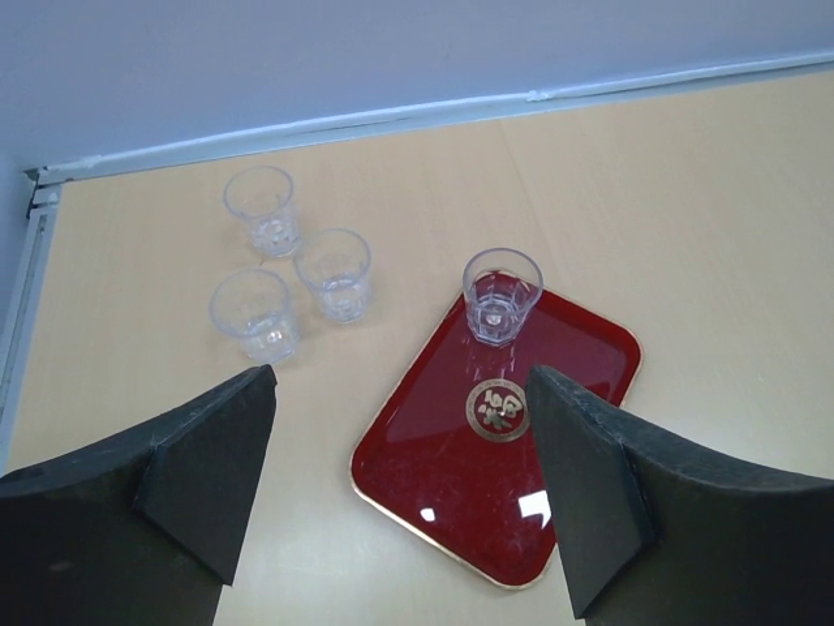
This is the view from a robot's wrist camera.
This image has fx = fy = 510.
Prompt: In the camera image, which side of the hand is the tray at pixel <445, 462> on: right or left?
Response: right

Prompt: Does a forward move of 5cm leave the gripper's fingertips short of the tray at pixel <445, 462>? Write 1 for yes and 0 for no.
Response: 1

Prompt: To bring the gold emblem into line with the stationary gripper, toward which side of the picture should it be moved?
Response: left

Prompt: Can you tell me whether moving the gripper 5.5cm forward would bring its fingertips beyond the gold emblem? Write 1 for yes and 0 for no.
Response: 0

